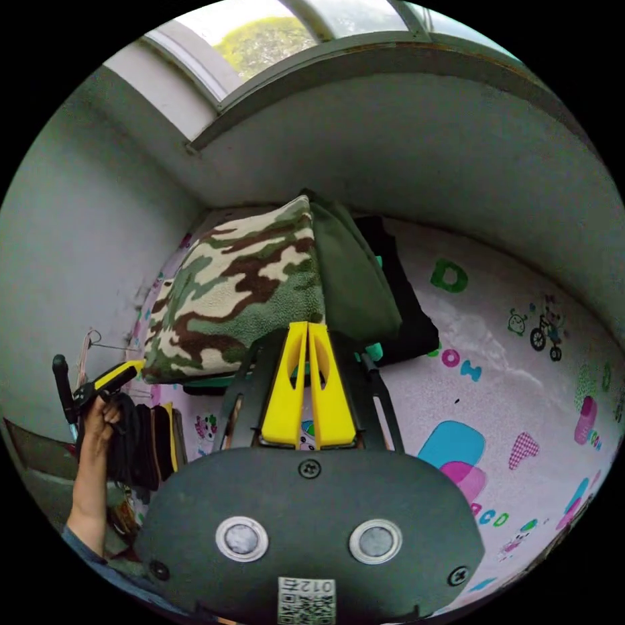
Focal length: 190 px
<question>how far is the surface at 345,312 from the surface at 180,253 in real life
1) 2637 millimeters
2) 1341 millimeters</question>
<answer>2)</answer>
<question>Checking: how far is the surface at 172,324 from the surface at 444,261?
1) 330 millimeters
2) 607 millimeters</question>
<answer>2)</answer>
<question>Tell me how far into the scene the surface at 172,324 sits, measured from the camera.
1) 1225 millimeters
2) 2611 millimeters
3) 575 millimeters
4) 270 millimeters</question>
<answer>4)</answer>
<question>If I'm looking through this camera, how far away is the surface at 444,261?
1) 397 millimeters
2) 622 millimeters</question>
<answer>1)</answer>
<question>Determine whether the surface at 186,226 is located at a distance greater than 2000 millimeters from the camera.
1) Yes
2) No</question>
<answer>2)</answer>
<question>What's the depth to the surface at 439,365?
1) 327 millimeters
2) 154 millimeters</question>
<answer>1)</answer>
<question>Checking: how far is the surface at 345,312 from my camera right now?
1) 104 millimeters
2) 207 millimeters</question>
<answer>2)</answer>
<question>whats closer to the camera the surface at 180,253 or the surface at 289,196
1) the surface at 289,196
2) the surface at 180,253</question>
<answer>1)</answer>
